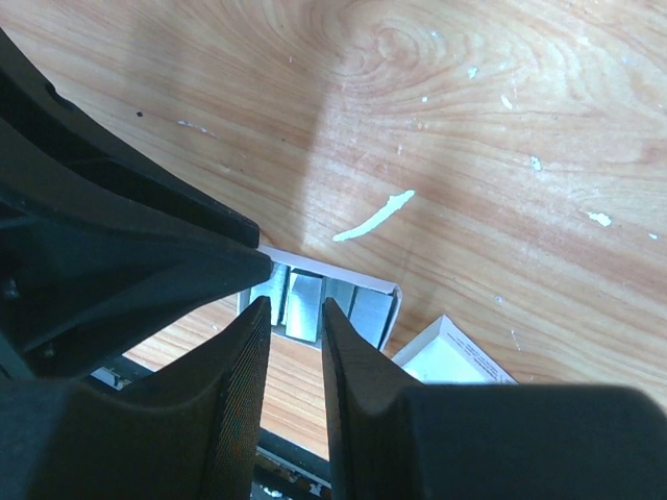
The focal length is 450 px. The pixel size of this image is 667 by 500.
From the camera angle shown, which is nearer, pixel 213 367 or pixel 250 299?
pixel 213 367

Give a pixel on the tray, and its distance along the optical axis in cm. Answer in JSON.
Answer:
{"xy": [334, 273], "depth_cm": 16.3}

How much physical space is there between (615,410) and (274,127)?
5.74 inches

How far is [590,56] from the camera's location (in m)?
0.132

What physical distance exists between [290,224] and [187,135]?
2.10 inches

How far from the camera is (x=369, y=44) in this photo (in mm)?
146

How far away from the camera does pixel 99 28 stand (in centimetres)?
16.8

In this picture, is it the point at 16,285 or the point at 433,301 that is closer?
the point at 16,285

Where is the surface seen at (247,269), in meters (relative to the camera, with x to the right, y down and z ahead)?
(-0.029, 0.006, 0.149)

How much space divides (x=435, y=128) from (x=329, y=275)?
0.061 meters

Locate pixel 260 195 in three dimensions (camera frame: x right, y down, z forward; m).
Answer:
(-0.028, -0.021, 0.170)

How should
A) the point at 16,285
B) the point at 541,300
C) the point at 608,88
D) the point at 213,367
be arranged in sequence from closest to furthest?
the point at 213,367 → the point at 16,285 → the point at 608,88 → the point at 541,300

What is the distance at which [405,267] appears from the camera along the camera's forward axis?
16.4cm

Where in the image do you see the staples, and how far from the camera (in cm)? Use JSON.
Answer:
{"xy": [302, 302], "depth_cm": 16.6}

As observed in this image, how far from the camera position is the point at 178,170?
6.94 inches

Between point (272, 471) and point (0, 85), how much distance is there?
0.196 m

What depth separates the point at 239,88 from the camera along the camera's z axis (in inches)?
6.33

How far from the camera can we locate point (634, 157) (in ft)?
0.447

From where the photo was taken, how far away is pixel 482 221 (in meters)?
0.152
